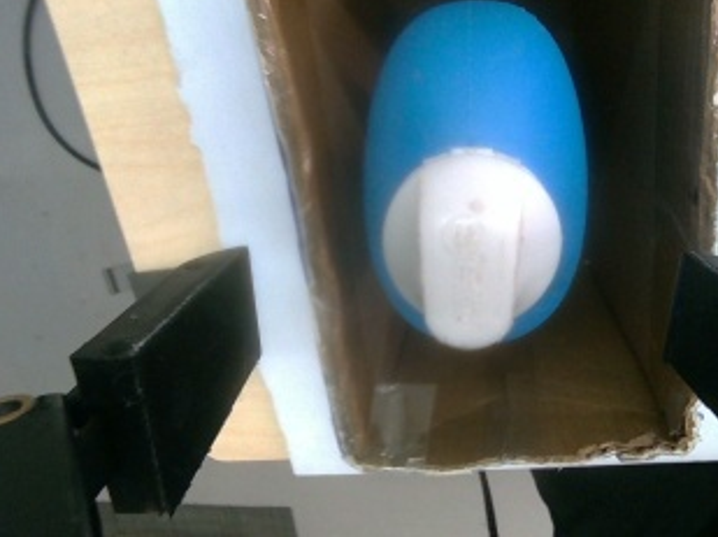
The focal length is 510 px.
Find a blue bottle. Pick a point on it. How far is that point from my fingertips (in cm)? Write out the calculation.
Where the fingertips would meet: pixel (454, 291), depth: about 11.4 cm
Blue bottle: pixel (475, 173), depth: about 8.6 cm
Ahead = object depth - fingertip depth = 8.6 - 11.4 = -2.8 cm
Right of the fingertips: about 0.1 cm
Down from the fingertips: about -2.2 cm
Total distance = sqrt(ahead^2 + right^2 + down^2) = sqrt((-2.8)^2 + 0.1^2 + (-2.2)^2) = 3.6 cm
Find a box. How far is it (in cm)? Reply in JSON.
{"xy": [570, 396], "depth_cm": 15.7}
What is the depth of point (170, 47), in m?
0.29
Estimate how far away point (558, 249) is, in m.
0.09
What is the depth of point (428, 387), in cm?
16.3
